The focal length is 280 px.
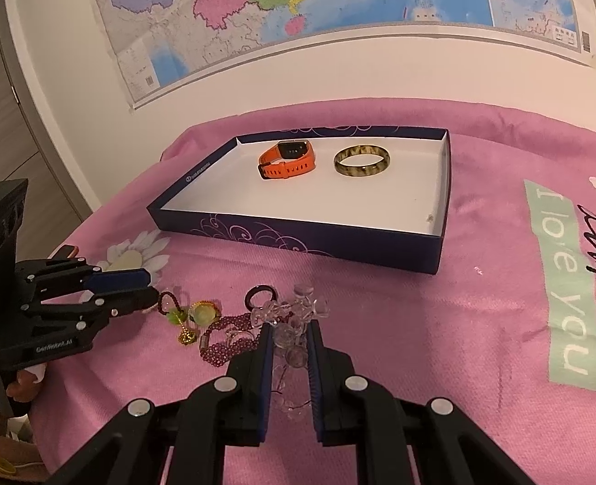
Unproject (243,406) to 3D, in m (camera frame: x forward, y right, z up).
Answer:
(0.070, -0.015, -0.047)

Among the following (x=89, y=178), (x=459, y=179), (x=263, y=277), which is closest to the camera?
(x=263, y=277)

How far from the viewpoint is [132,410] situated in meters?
0.06

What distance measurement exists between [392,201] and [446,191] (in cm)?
5.0

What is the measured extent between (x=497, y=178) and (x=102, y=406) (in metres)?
0.39

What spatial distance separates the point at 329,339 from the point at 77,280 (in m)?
0.21

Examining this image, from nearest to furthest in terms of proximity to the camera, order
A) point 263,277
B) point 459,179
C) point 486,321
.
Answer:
point 486,321 < point 263,277 < point 459,179

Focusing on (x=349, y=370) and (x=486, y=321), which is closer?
(x=349, y=370)

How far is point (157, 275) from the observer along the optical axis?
0.24m

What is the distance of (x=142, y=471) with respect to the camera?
42mm

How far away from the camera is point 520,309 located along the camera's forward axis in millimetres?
126

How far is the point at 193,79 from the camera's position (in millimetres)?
471

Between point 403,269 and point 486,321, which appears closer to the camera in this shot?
point 486,321

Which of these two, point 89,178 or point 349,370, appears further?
point 89,178

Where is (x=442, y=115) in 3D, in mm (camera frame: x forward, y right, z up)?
(310, 192, 171)

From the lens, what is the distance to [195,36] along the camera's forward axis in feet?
1.30

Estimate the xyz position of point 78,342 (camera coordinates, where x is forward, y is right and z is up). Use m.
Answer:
(0.124, -0.134, -0.058)

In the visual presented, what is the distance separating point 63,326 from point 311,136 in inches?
13.20

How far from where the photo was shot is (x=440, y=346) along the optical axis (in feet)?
0.42

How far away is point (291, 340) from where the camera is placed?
0.439 ft

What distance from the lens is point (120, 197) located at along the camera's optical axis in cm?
46.1

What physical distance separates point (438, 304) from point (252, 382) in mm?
121

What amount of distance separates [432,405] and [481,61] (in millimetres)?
392
